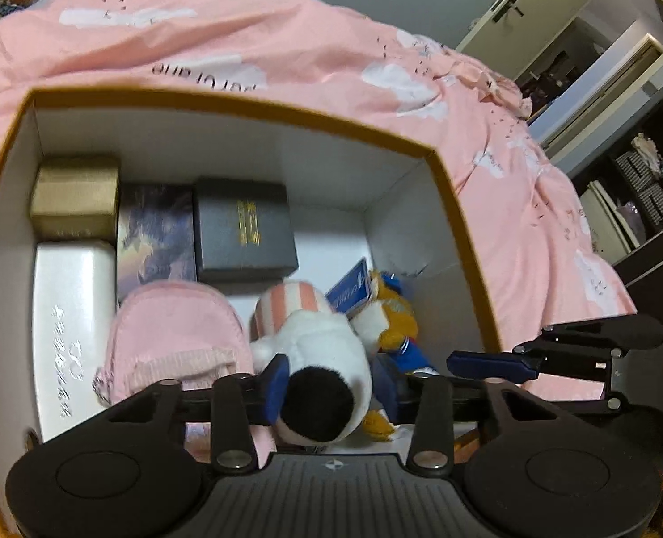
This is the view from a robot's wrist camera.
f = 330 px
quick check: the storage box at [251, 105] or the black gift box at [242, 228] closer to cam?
storage box
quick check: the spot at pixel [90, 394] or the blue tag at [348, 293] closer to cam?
spot at pixel [90, 394]
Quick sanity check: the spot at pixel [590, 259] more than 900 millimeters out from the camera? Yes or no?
No
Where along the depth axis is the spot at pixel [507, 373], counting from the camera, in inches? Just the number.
6.7
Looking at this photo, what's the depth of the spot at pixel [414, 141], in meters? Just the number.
0.244
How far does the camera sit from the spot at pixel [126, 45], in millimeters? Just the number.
268
